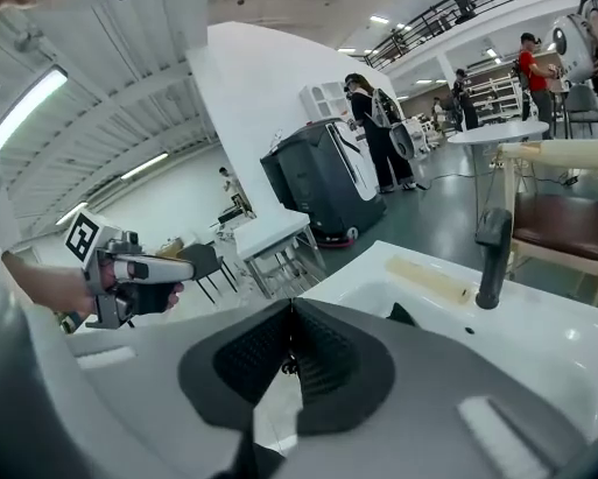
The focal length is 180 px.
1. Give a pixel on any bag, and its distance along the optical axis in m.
[401, 315], 0.39 meters
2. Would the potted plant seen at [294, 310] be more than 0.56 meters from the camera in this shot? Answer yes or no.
I can't find the potted plant in this picture.
